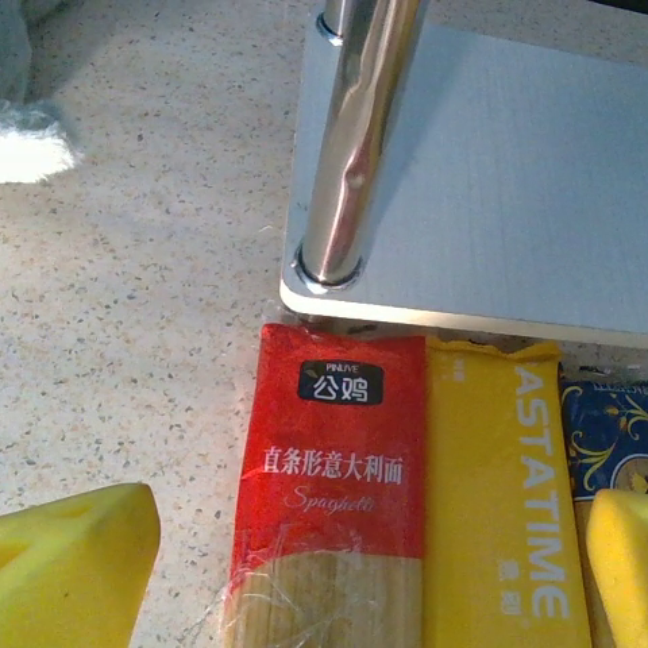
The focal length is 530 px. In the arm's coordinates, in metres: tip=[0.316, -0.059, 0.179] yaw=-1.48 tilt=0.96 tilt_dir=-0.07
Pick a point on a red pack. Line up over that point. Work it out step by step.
Red pack: at (331, 473)
Spot straight below the gripper: (294, 556)
Error right in the image ≈ 0.014 m
Error up in the image ≈ 0.034 m
Image right, in the arm's axes = (cos(yaw), sin(yaw)) = (cos(-1.48), sin(-1.48)) = (0.091, -0.996)
Image up, in the arm's axes = (-sin(yaw), cos(yaw)) = (0.996, 0.091)
Move = error right × image right + error up × image up = 0.014 × (0.091, -0.996) + 0.034 × (0.996, 0.091) = (0.035, -0.011) m
Target = tip + move = (0.316, -0.059) + (0.035, -0.011) = (0.351, -0.070) m
Distance to move = √(0.035² + (-0.011)²) = 0.037 m
Already lined up (within 0.02 m)? 0.037 ≥ 0.02, so no
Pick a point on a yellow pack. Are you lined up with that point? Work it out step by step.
Yellow pack: at (493, 500)
Spot straight below the gripper: (294, 556)
Error right in the image ≈ 0.090 m
Error up in the image ≈ 0.026 m
Image right, in the arm's axes = (cos(yaw), sin(yaw)) = (cos(-1.48), sin(-1.48)) = (0.091, -0.996)
Image up, in the arm's axes = (-sin(yaw), cos(yaw)) = (0.996, 0.091)
Move = error right × image right + error up × image up = 0.090 × (0.091, -0.996) + 0.026 × (0.996, 0.091) = (0.034, -0.087) m
Target = tip + move = (0.316, -0.059) + (0.034, -0.087) = (0.350, -0.146) m
Distance to move = √(0.034² + (-0.087)²) = 0.093 m
Lined up (within 0.02 m)? 0.093 ≥ 0.02, so no
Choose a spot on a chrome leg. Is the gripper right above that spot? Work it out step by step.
Chrome leg: at (351, 135)
Spot straight below the gripper: (294, 556)
Error right in the image ≈ -0.002 m
Error up in the image ≈ 0.113 m
Image right, in the arm's axes = (cos(yaw), sin(yaw)) = (cos(-1.48), sin(-1.48)) = (0.091, -0.996)
Image up, in the arm's axes = (-sin(yaw), cos(yaw)) = (0.996, 0.091)
Move = error right × image right + error up × image up = -0.002 × (0.091, -0.996) + 0.113 × (0.996, 0.091) = (0.112, 0.012) m
Target = tip + move = (0.316, -0.059) + (0.112, 0.012) = (0.428, -0.047) m
Distance to move = √(0.112² + 0.012²) = 0.113 m
Lined up (within 0.02 m)? 0.113 ≥ 0.02, so no
